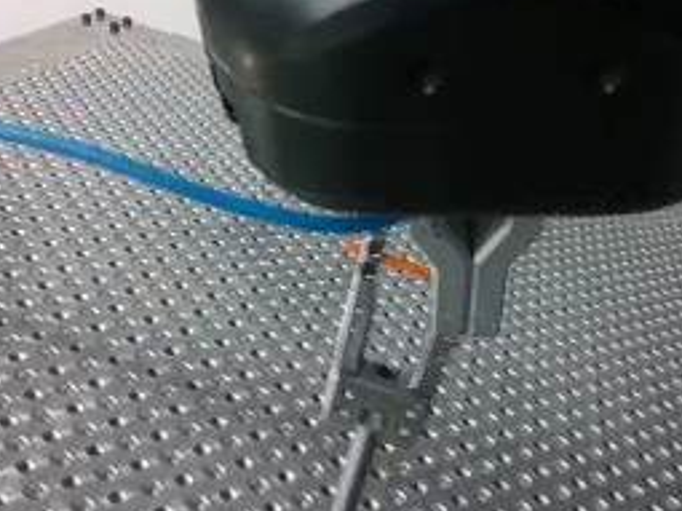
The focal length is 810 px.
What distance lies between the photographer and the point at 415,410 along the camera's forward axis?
243 millimetres

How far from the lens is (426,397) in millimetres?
240

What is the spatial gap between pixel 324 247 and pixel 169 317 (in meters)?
0.14

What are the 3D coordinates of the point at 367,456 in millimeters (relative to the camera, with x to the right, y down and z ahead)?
(9, 64, 260)

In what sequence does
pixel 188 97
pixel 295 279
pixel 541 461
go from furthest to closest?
pixel 188 97 → pixel 295 279 → pixel 541 461

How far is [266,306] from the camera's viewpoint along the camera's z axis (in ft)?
1.60

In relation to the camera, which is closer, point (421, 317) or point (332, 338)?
point (332, 338)

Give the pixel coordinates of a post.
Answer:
(354, 327)

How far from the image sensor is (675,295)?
2.081 ft

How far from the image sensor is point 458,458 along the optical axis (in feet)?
1.33

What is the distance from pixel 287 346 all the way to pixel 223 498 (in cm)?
11.6

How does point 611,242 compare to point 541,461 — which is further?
point 611,242

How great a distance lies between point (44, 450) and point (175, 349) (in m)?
0.10

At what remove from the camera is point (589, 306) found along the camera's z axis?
584 mm

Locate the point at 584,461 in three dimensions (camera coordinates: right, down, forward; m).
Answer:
(0.131, 0.111, 0.428)

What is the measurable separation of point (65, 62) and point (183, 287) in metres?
0.36

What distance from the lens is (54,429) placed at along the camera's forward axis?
368 mm

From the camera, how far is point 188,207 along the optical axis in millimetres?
573
